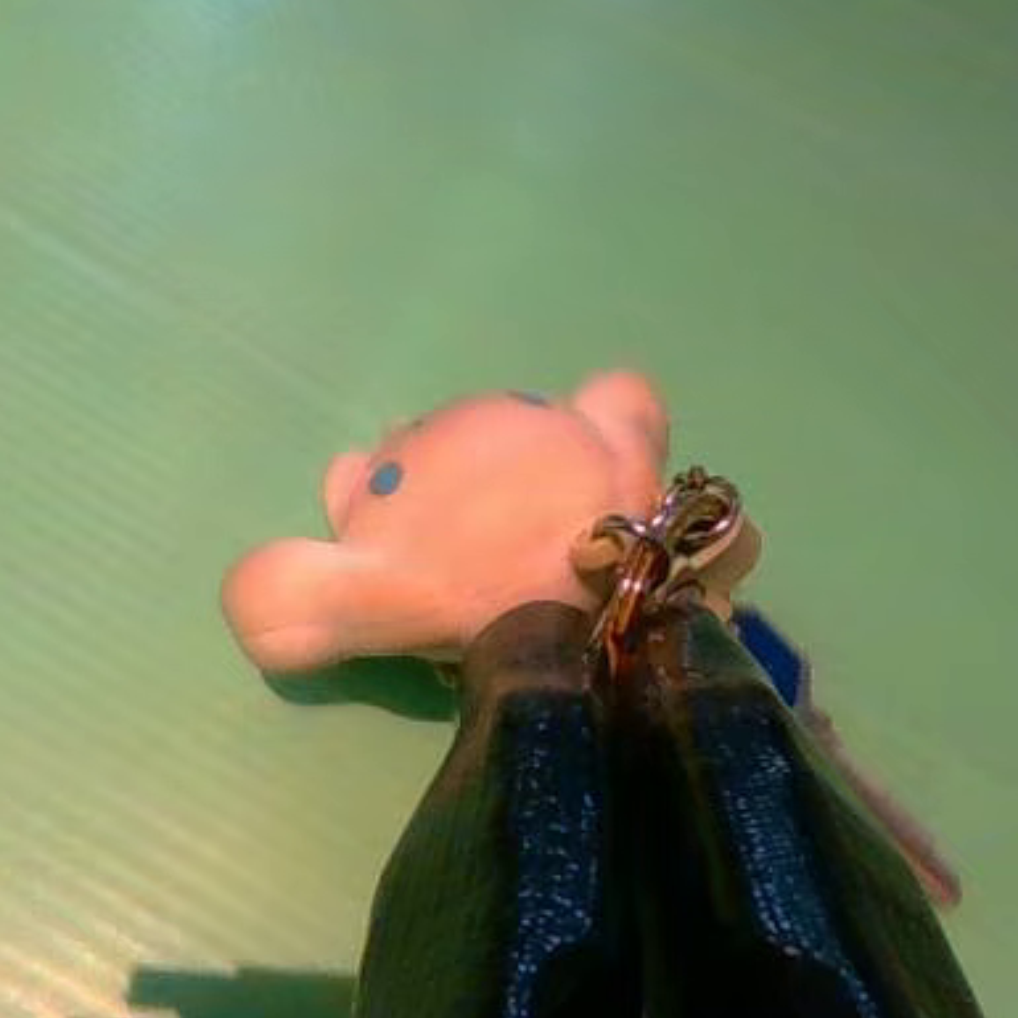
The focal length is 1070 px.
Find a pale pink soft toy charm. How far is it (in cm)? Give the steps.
Position in the image: (456, 519)
Opposite edges: (226, 612), (664, 455)
Size in the image = √((664 - 226)² + (612 - 455)²) = 465 px
True size ≈ 5.2 cm
Distance = focal length × true size / size in the image = 1070 × 5.2 / 465 = 12.0 cm
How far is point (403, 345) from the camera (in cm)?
14.4
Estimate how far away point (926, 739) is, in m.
0.126
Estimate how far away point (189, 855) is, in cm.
10.5
